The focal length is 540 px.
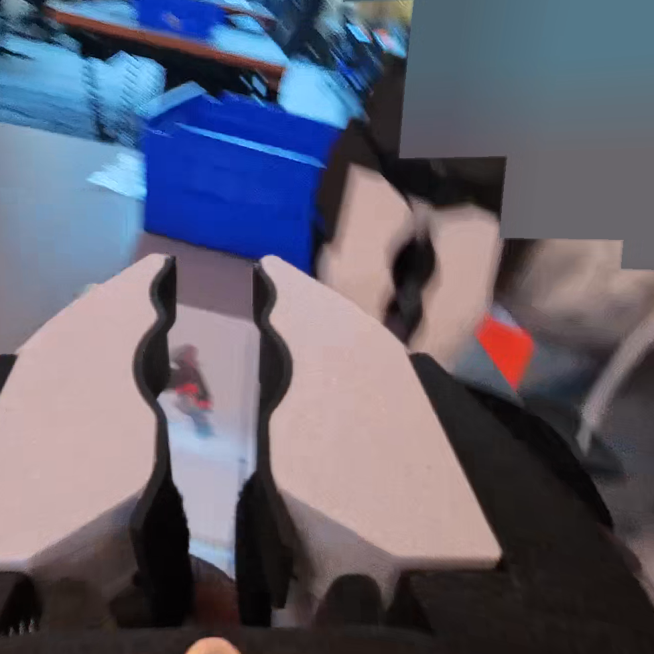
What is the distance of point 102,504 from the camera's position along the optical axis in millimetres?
65

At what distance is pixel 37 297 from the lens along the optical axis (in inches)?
12.85

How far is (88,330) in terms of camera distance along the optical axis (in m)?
0.092

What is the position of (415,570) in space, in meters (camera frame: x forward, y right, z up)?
(0.067, 0.009, -0.028)

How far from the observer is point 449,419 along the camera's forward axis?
0.285 feet

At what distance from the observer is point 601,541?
0.074 m

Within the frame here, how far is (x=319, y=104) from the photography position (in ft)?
8.547

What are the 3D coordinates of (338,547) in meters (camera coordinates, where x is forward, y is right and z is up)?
(0.069, 0.000, -0.027)

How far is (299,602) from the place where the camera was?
22.1 centimetres

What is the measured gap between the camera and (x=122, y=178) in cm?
55.9

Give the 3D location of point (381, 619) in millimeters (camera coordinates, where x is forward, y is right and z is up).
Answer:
(66, 5, -33)

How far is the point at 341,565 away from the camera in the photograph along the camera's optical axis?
70mm
